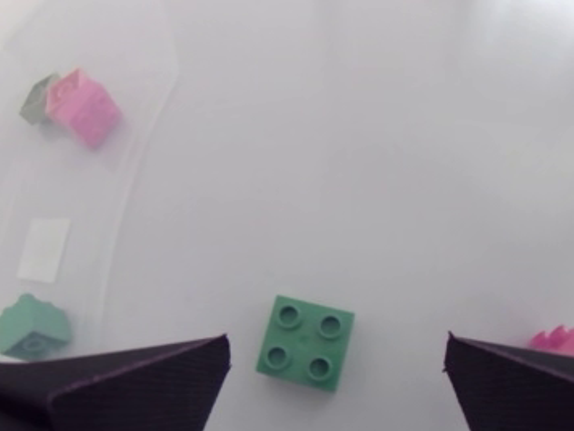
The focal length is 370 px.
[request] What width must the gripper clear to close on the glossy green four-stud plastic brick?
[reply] 3.1 cm
